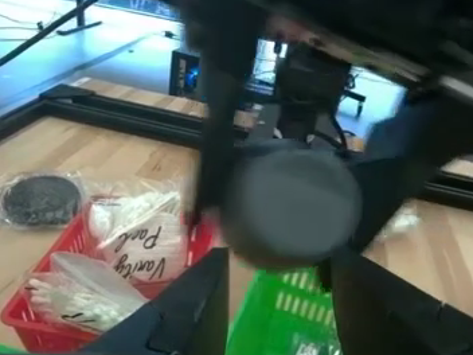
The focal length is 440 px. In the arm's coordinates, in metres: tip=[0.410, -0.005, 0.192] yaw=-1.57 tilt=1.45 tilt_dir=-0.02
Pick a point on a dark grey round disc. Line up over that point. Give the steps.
Dark grey round disc: pixel (284, 201)
Going straight down, the gripper lands: below the image
Error right in the image ~ -0.001 m
Error up in the image ~ 0.015 m
Image right, in the arm's axes = (cos(yaw), sin(yaw)) = (cos(-1.57), sin(-1.57)) = (0.001, -1.000)
Image up, in the arm's axes = (-sin(yaw), cos(yaw)) = (1.000, 0.001)
Move = error right * image right + error up * image up = -0.001 * (0.001, -1.000) + 0.015 * (1.000, 0.001) = (0.015, 0.001) m
Target = tip + move = (0.410, -0.005) + (0.015, 0.001) = (0.425, -0.004) m
Length of the move = sqrt(0.015**2 + 0.001**2) = 0.015 m
Lined up before moving (within 0.02 m)? 0.015 < 0.02, so yes
